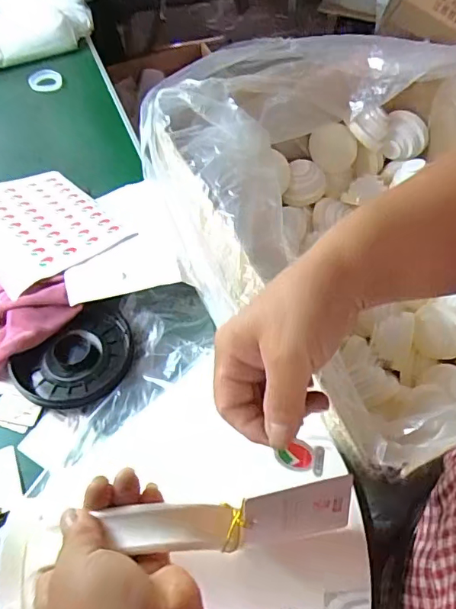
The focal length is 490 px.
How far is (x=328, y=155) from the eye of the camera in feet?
2.87

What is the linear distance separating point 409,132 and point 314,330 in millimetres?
728

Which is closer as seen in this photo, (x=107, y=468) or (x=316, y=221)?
(x=107, y=468)

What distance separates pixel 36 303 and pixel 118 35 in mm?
1942

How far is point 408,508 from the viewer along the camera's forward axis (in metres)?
0.40

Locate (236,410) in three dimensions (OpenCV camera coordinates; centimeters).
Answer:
(0.5, 6.1, 28.1)

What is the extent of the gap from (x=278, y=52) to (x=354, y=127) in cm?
17.8

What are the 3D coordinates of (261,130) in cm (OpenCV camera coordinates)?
(4.6, -24.2, 68.0)

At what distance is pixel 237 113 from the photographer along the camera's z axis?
0.69 m

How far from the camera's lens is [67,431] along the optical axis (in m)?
0.55

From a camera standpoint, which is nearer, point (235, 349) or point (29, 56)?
point (235, 349)

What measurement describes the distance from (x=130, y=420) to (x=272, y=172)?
1.249 feet

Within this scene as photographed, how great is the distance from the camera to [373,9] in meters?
2.45

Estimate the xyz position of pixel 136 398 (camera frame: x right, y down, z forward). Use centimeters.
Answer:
(-10.6, 10.8, 55.9)

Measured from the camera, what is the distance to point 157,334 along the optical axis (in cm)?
61.4

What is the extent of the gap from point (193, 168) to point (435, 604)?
0.51 metres

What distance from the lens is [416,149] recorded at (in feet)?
2.85

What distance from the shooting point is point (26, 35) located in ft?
3.20

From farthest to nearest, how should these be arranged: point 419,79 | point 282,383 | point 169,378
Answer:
point 419,79
point 169,378
point 282,383

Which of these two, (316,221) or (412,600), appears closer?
(412,600)

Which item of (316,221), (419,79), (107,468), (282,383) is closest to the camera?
(282,383)

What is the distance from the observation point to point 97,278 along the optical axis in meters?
0.62

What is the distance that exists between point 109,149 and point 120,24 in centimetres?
158.4
